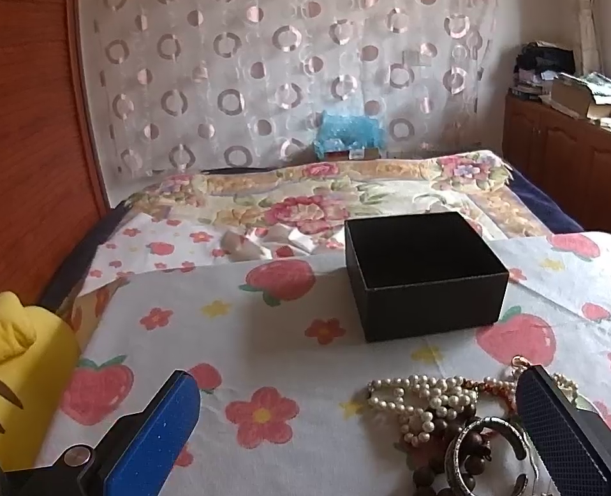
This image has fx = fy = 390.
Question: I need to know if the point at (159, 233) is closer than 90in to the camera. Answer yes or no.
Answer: yes

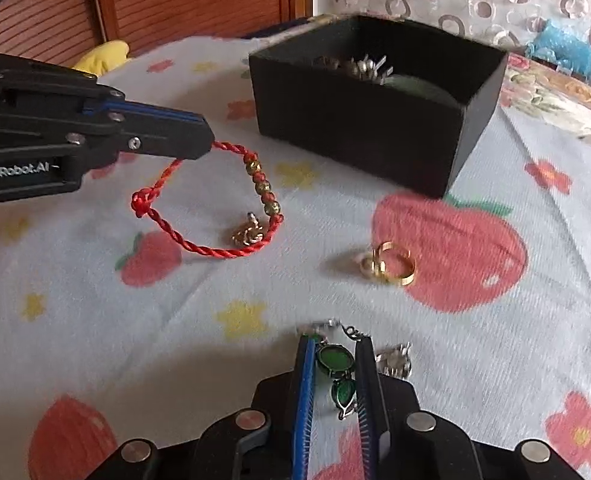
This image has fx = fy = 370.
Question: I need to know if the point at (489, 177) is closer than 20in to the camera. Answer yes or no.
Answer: yes

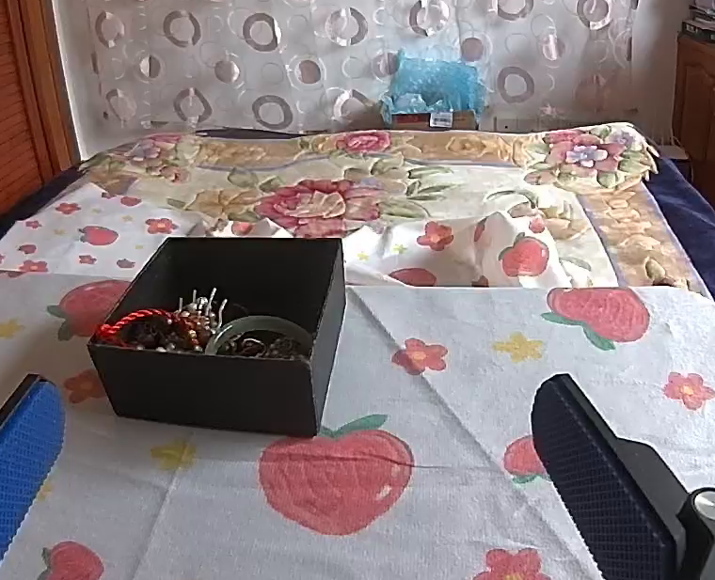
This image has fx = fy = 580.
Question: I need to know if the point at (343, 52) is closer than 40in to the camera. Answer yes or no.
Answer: no

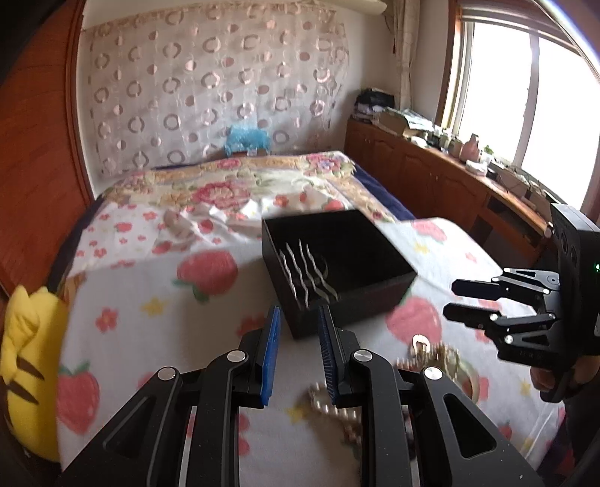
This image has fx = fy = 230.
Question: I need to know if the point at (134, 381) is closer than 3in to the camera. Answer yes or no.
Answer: no

